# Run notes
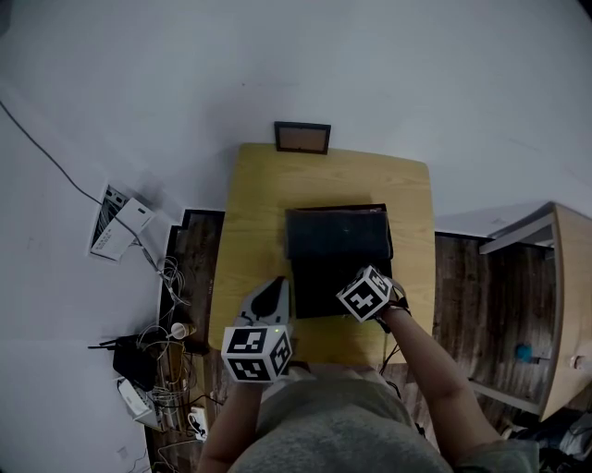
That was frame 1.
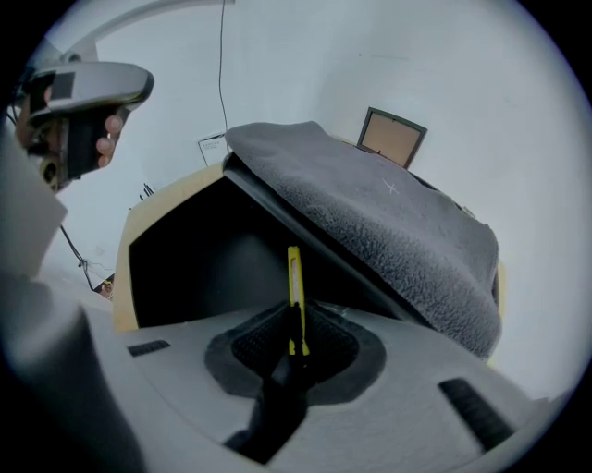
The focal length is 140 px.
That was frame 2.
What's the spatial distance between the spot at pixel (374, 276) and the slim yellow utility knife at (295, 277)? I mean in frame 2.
approx. 2.6 inches
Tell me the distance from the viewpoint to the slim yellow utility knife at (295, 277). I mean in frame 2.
approx. 4.5 inches
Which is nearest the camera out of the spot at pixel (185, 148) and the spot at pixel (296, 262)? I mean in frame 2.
the spot at pixel (296, 262)
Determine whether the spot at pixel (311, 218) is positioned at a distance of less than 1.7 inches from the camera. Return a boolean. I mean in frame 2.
false
